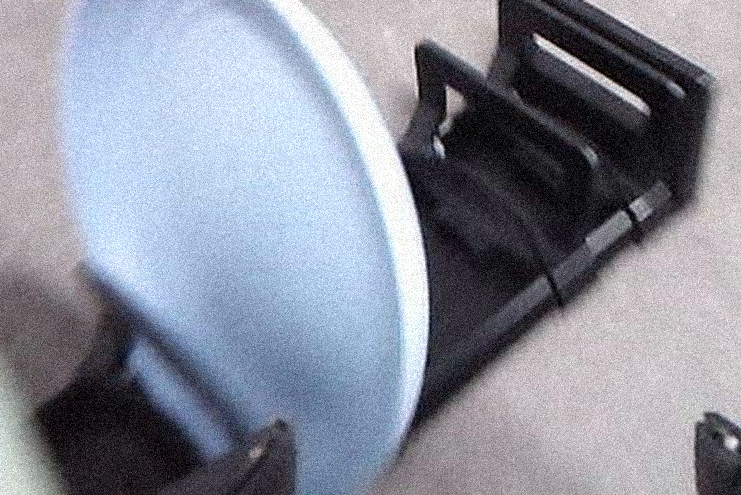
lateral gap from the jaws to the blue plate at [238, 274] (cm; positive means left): 9.2
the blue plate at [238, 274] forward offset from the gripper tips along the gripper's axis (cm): 20.5
